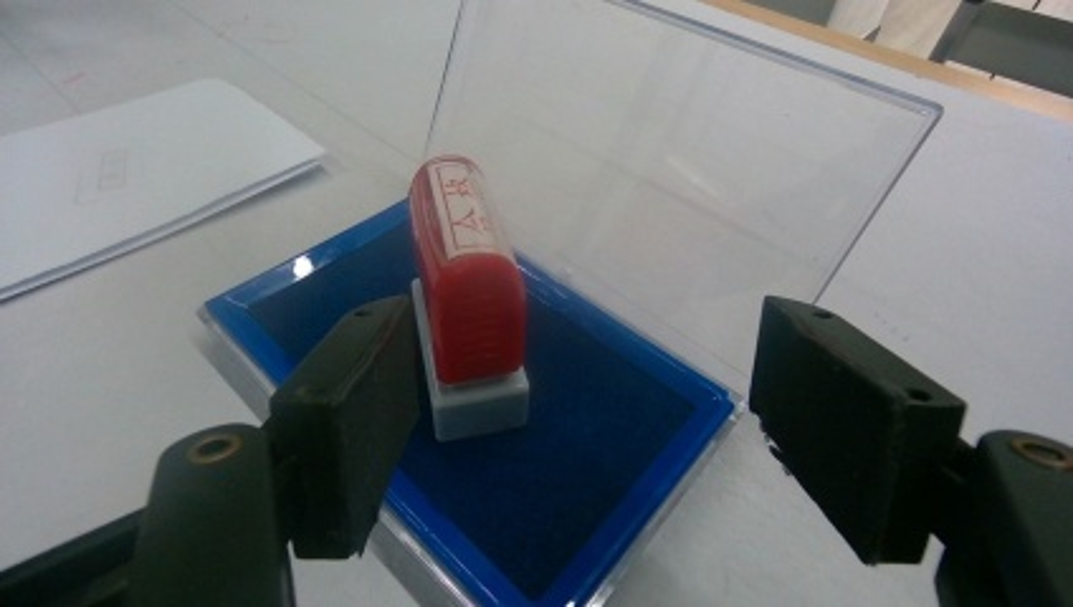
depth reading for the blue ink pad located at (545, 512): 127 millimeters.
